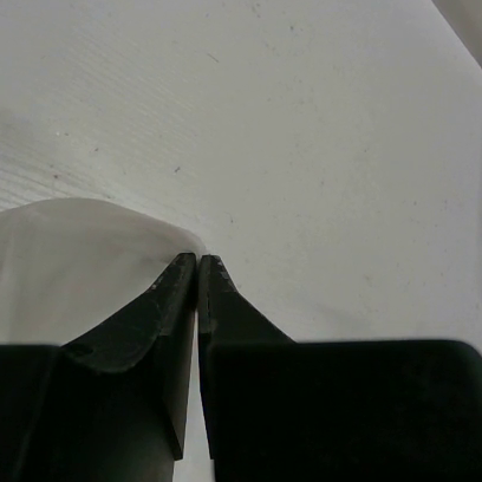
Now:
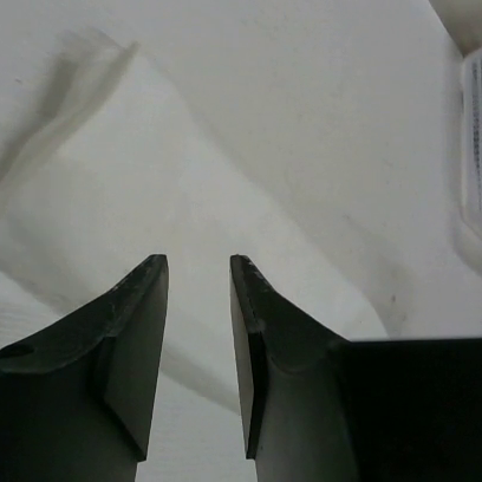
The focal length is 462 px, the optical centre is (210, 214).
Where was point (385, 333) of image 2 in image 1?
hidden
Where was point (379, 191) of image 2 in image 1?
[404, 249]
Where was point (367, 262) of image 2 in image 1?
[387, 321]
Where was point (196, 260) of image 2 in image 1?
hidden
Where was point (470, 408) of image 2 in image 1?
on the gripper
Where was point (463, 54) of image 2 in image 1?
out of view
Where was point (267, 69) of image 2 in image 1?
[289, 140]
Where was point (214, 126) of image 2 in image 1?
[233, 199]
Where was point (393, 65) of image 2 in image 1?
[426, 122]
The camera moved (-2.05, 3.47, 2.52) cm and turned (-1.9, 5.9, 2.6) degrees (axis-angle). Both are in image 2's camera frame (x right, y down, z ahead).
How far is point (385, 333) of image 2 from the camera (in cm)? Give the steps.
Match in image 1: hidden, so can't triangulate
Estimated depth ~ 42.8 cm
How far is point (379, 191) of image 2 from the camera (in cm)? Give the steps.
Match in image 1: (404, 249)
Lens distortion: small
Corrected for the turn = (404, 249) rotated by (1.9, -5.9, -2.6) degrees = (351, 225)
Parallax in y = 225 - 191 = 34 px
Pixels from centre = 225 - 214 = 11 px
Depth = (focal length * move down - pixels from centre * move ahead) / parallax = (462 * 3.47 - 11 * 2.52) / 34 = (1603.14 - 27.72) / 34 = 1575.42 / 34 = 46.3 cm
